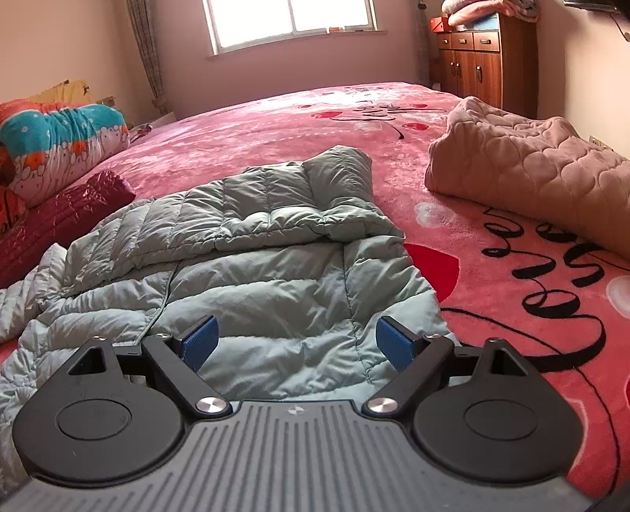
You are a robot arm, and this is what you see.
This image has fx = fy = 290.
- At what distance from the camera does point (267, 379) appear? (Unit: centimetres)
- ~16.1 cm.
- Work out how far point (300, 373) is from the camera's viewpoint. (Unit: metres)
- ~0.167 m.
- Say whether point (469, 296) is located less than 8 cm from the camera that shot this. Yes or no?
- No.
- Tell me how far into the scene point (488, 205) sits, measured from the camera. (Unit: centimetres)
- ~29.6 cm.
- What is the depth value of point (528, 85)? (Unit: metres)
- ~1.119 m.
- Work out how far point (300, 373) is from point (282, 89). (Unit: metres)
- ~2.462 m.
